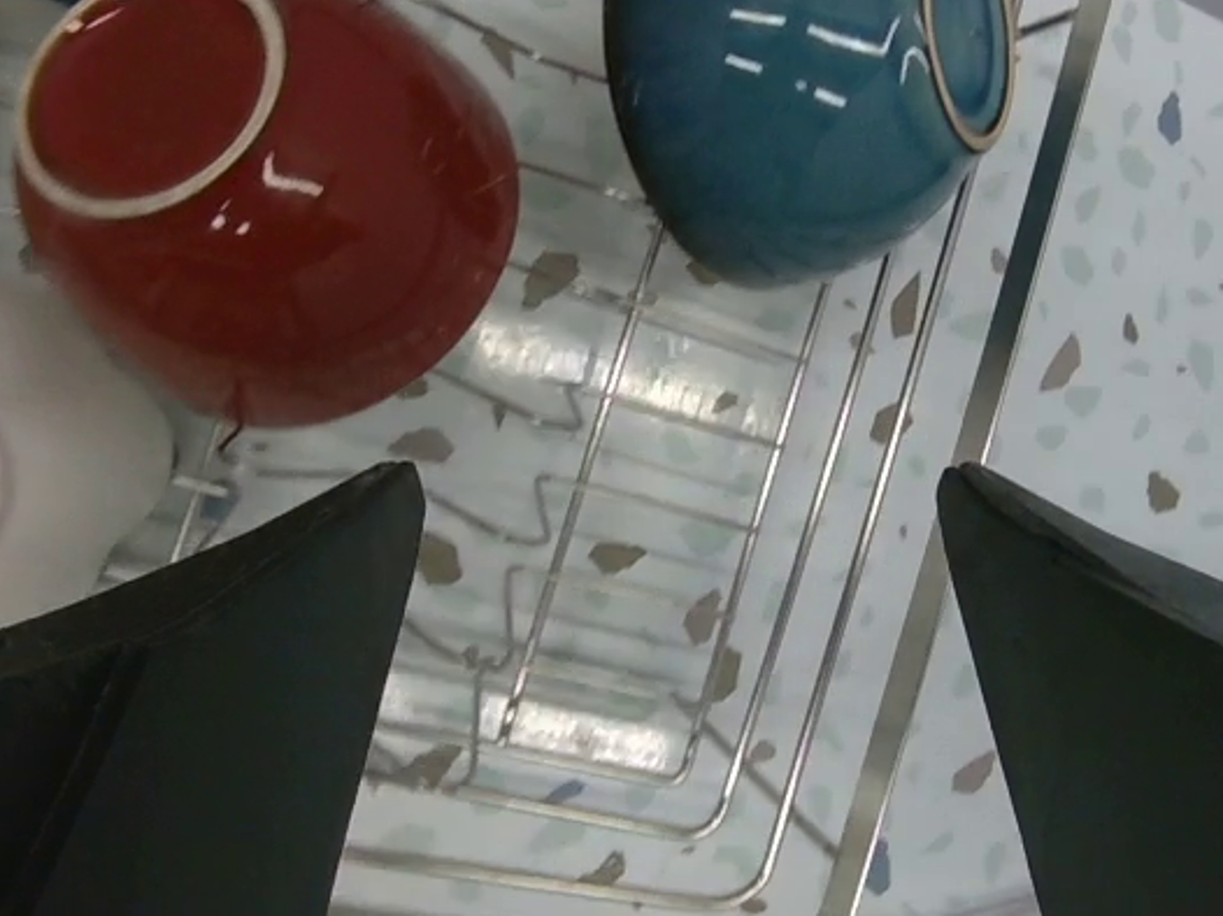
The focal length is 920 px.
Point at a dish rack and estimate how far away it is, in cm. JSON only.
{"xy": [635, 619], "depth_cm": 32.6}
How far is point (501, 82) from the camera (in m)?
0.311
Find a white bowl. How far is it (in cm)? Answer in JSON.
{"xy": [47, 449], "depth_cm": 22.1}
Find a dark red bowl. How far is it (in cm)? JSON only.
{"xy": [270, 189], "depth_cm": 18.1}
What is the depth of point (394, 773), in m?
0.304
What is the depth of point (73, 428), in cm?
22.7
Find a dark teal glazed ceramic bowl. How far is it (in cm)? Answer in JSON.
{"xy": [807, 8], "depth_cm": 20.5}
